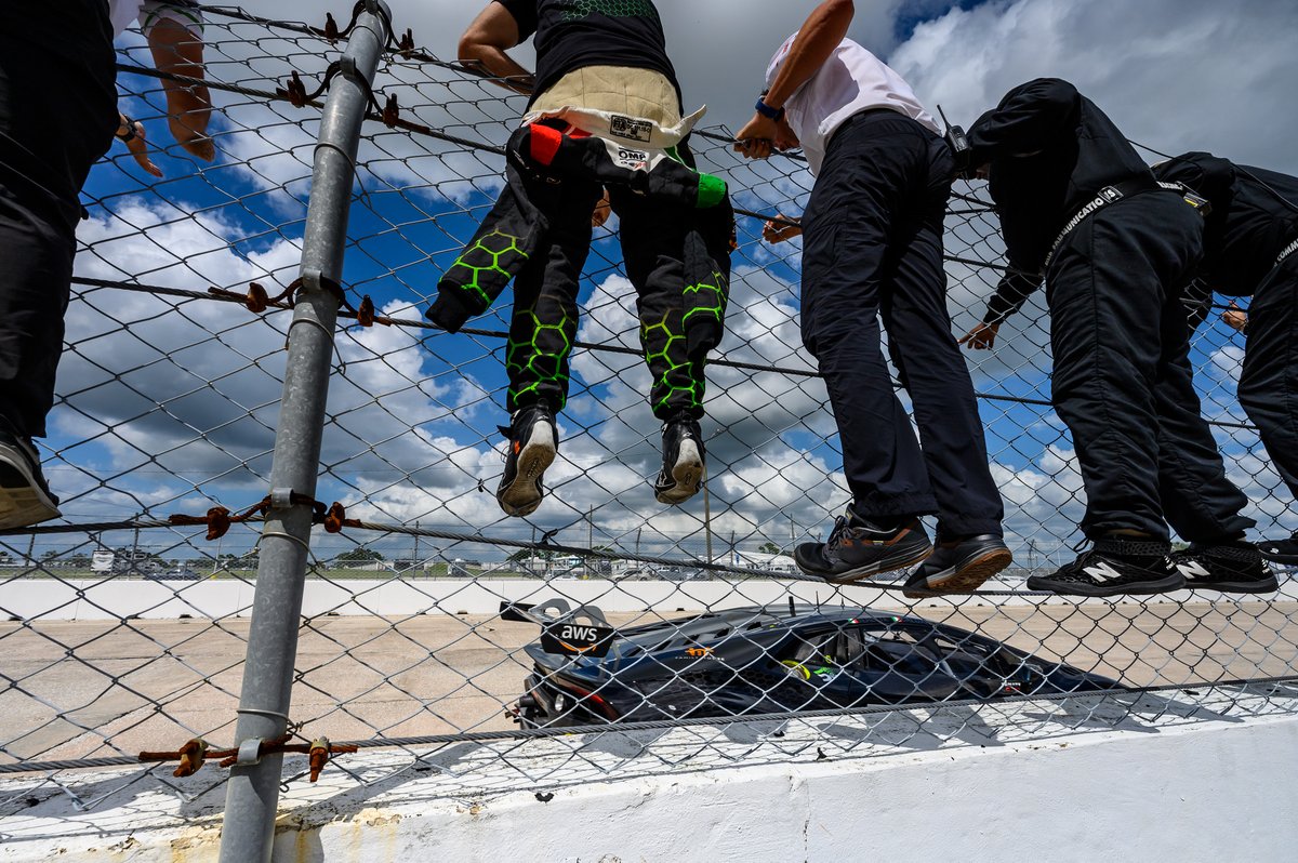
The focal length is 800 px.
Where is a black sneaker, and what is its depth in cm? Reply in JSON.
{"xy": [1115, 570], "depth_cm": 163.7}
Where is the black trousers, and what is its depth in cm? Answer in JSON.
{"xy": [908, 293], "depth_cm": 177.1}
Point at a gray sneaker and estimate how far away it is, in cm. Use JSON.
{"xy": [863, 549], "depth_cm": 153.9}
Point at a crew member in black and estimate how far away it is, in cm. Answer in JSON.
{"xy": [1116, 343], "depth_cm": 170.6}
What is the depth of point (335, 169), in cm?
125.8
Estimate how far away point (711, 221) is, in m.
1.843
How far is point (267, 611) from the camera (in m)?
1.111
